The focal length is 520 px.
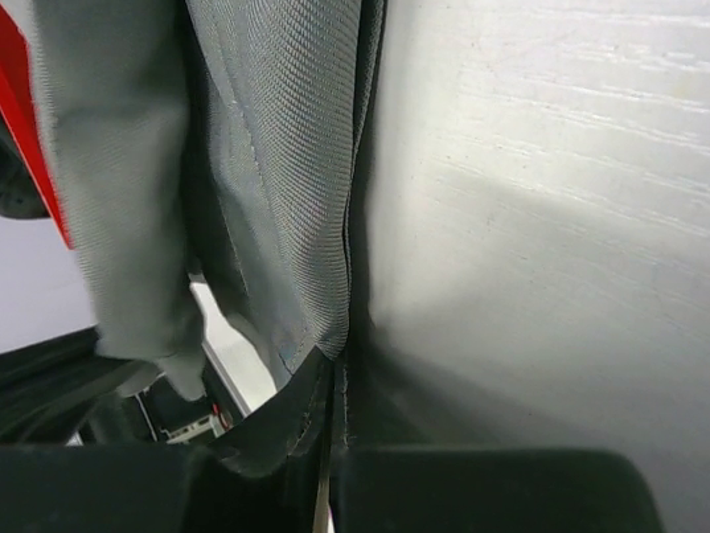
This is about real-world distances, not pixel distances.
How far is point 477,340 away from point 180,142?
10.6 centimetres

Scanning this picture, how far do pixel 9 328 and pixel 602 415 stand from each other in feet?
2.759

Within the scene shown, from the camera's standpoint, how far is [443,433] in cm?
11.5

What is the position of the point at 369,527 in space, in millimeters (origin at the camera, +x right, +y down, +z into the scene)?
(1, 15, 30)

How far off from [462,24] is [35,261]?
783 millimetres

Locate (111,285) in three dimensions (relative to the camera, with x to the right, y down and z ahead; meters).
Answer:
(-0.078, 0.006, 0.167)

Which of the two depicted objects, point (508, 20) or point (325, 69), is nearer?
point (508, 20)

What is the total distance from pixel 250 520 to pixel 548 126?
0.054 m

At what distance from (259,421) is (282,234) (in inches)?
1.64

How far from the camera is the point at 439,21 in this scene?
0.073 metres

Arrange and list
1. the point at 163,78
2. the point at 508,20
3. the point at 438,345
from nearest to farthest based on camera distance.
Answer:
the point at 508,20 → the point at 438,345 → the point at 163,78

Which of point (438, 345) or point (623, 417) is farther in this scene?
point (438, 345)

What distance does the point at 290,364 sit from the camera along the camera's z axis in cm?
17.1

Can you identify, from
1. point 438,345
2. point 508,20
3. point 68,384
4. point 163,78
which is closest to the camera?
point 508,20

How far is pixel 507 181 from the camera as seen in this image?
0.239 feet

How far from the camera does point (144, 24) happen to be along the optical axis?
126mm

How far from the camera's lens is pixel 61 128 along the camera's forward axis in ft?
0.434

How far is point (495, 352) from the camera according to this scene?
8.9cm

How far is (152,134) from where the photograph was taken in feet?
0.469

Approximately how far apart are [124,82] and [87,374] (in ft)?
0.342

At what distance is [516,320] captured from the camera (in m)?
0.082

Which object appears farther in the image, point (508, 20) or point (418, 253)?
point (418, 253)

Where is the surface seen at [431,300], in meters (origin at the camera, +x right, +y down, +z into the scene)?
(0.015, 0.007, 0.101)
